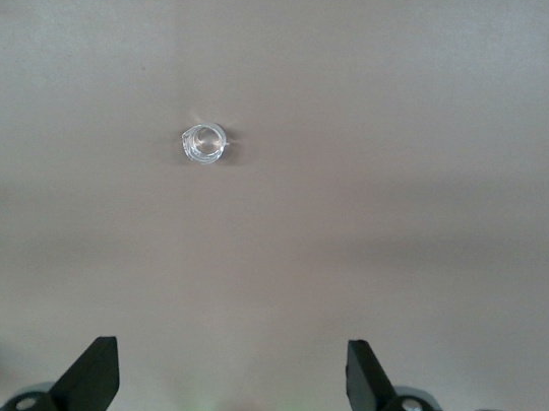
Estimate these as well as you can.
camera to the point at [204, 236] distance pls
I'd say 0.578 meters.

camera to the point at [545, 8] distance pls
I'd say 0.498 meters.

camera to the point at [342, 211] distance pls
I'd say 0.570 meters.

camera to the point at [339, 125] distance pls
I'd say 0.535 meters.

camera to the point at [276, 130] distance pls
I'd say 0.535 meters.

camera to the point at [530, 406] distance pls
I'd say 0.677 meters.

